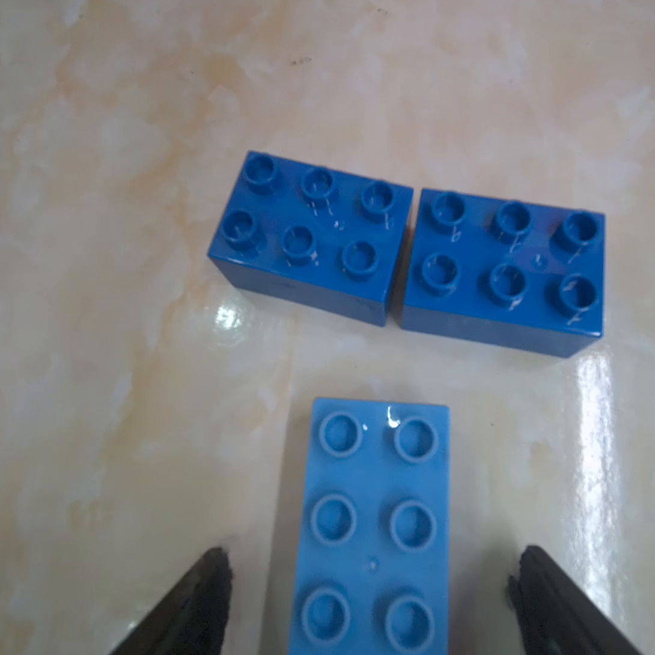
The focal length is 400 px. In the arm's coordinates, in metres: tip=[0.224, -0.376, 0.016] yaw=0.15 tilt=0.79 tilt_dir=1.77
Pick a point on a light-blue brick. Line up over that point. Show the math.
Light-blue brick: pixel (373, 547)
Going straight down, the gripper lands at: (378, 565)
Gap right in the picture ~ 0.000 m
Gap up in the picture ~ 0.006 m
Picture right, in the arm's axes = (cos(yaw), sin(yaw)) = (cos(0.15), sin(0.15)) = (0.989, 0.149)
Picture up, in the arm's axes = (-sin(yaw), cos(yaw)) = (-0.149, 0.989)
Move = gap right * picture right + gap up * picture up = 0.000 * (0.989, 0.149) + 0.006 * (-0.149, 0.989) = (-0.001, 0.006) m
New position = tip + move = (0.224, -0.376) + (-0.001, 0.006) = (0.223, -0.370) m
Length of the move = sqrt((-0.001)**2 + 0.006**2) = 0.006 m
Lined up already (within 0.02 m)? 0.006 < 0.02, so yes
